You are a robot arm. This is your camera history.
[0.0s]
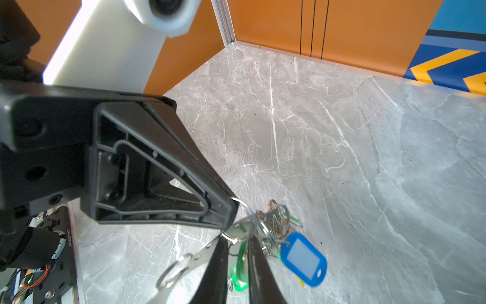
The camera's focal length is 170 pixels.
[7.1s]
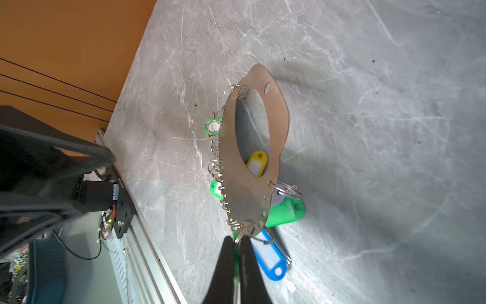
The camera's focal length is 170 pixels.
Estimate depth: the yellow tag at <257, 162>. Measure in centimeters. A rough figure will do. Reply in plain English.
Maybe 19 cm.
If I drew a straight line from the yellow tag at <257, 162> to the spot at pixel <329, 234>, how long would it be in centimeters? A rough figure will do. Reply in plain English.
approx 9 cm
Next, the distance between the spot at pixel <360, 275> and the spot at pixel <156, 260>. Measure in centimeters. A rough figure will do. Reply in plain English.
They're about 29 cm apart.
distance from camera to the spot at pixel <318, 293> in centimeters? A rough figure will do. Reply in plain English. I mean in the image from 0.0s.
I'd say 22 cm.
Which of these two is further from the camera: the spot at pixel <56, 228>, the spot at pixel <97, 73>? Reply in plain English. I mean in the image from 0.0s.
The spot at pixel <56, 228>, it's more distant.
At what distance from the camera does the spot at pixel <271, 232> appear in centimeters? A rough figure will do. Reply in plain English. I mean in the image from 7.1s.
About 17 cm from the camera.
